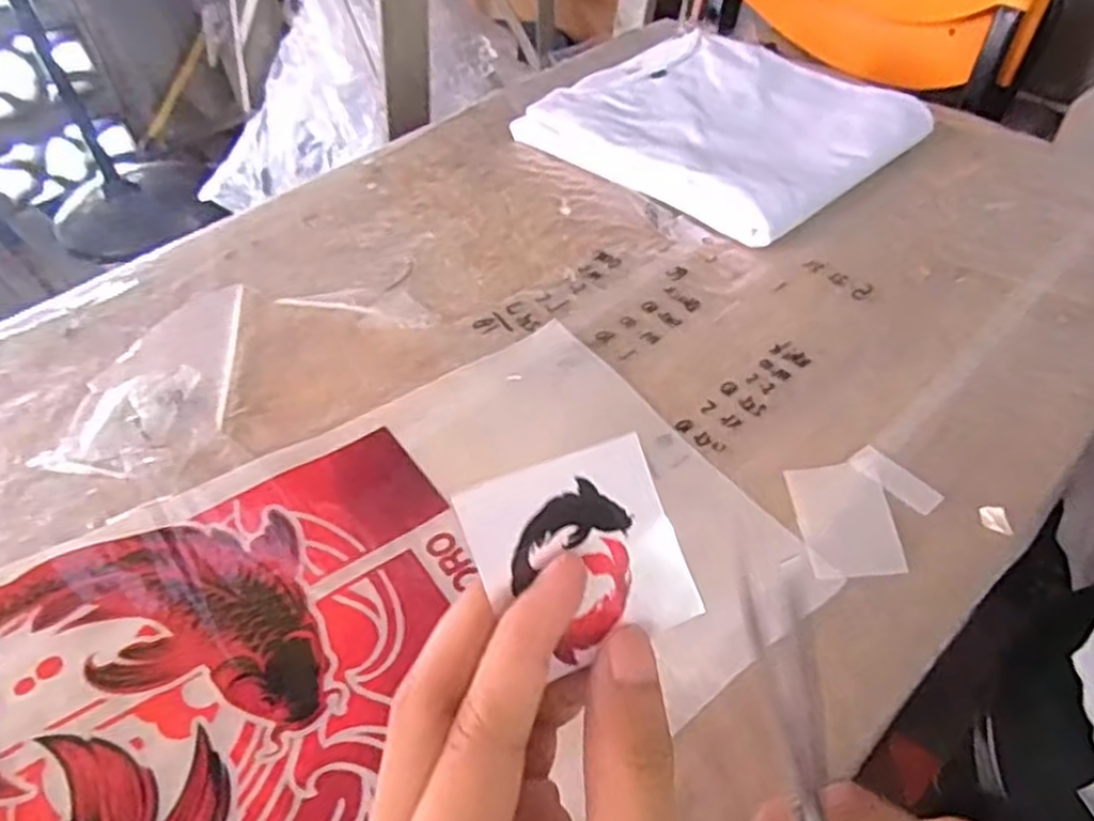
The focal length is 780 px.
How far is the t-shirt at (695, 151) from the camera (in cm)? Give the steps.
Endpoints: (510, 130), (933, 122)
True size ≈ 33.7 cm
Size in the image = √((933 − 510)² + (130 − 122)²) = 423 px
Depth = focal length × true size / size in the image = 780 × 33.7 / 423 = 62.1 cm
